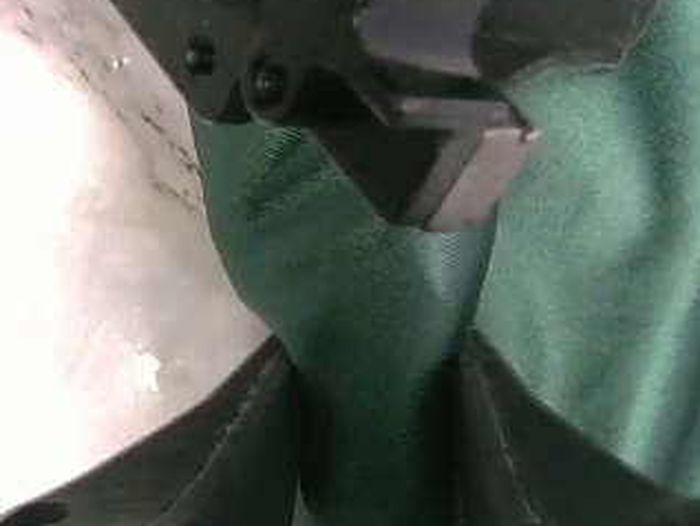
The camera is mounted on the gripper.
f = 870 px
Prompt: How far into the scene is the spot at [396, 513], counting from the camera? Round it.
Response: approx. 14 cm

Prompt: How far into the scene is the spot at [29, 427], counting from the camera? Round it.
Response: approx. 15 cm

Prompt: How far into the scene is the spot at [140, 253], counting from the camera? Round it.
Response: approx. 15 cm

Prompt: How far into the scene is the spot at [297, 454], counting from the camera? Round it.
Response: approx. 14 cm

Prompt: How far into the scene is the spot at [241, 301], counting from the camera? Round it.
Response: approx. 15 cm

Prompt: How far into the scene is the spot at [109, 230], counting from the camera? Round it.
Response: approx. 15 cm

